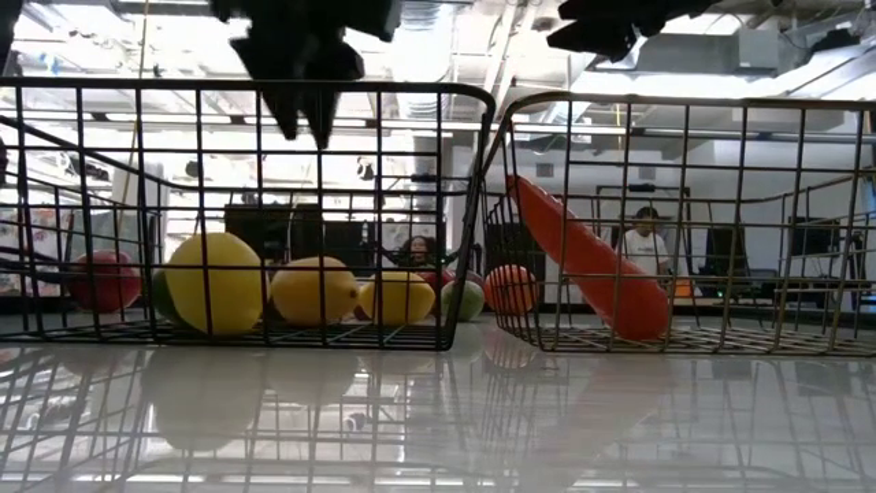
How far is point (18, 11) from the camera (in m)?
0.397
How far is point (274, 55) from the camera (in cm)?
33.5
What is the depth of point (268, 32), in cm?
31.2
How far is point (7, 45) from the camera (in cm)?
39.4
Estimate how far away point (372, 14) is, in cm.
34.6
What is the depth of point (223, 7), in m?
0.286
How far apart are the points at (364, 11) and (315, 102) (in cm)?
10.3
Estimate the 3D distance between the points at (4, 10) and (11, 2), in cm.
1.0
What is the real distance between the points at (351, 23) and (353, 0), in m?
0.035
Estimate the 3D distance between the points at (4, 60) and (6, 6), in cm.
4.6
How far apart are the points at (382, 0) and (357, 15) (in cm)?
2.2
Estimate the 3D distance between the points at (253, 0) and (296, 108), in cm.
7.8
